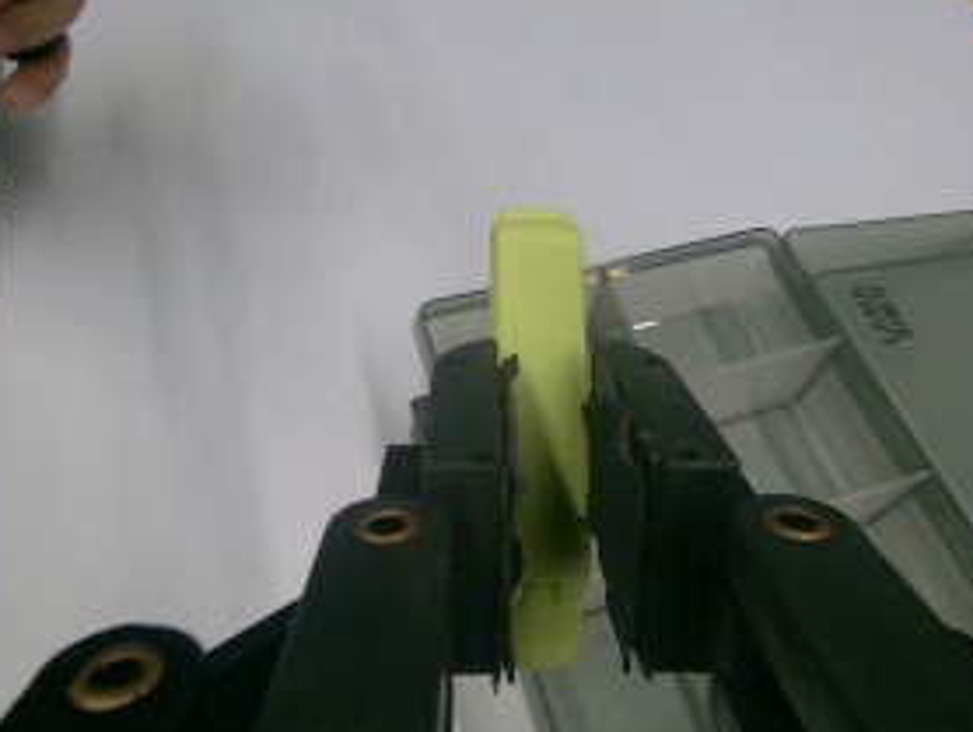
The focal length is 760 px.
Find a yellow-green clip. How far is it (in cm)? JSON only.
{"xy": [544, 443], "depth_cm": 9.4}
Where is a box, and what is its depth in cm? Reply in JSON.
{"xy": [946, 390], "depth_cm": 27.2}
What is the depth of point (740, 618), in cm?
7.0
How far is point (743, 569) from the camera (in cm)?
6.6
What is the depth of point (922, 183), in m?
0.339
